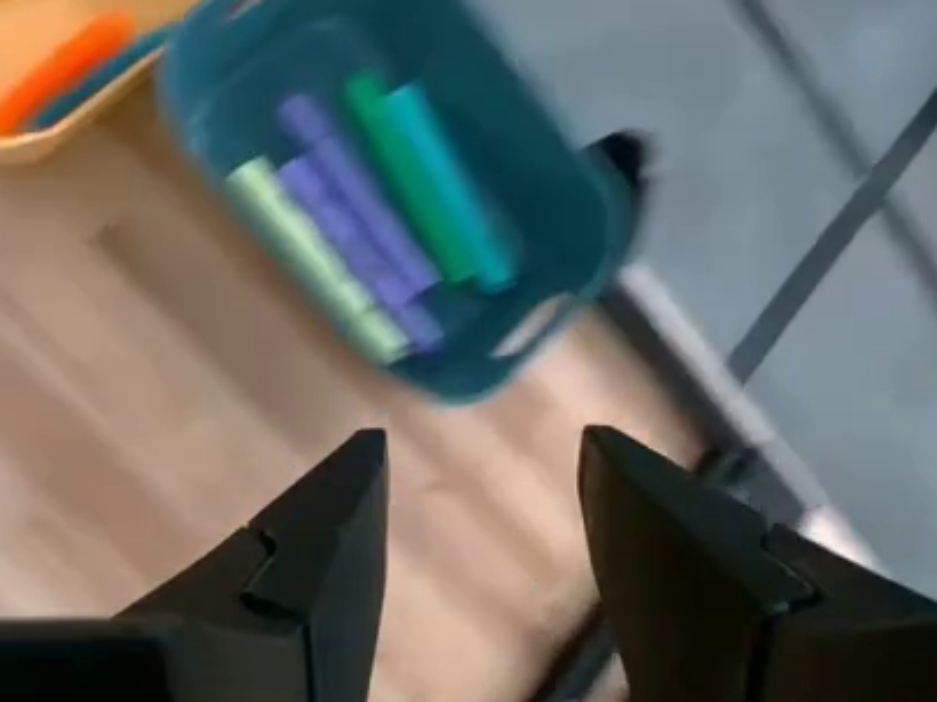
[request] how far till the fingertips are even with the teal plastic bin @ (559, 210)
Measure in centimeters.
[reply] 29.4 centimeters.
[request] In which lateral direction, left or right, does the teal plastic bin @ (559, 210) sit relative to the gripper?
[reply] Right.
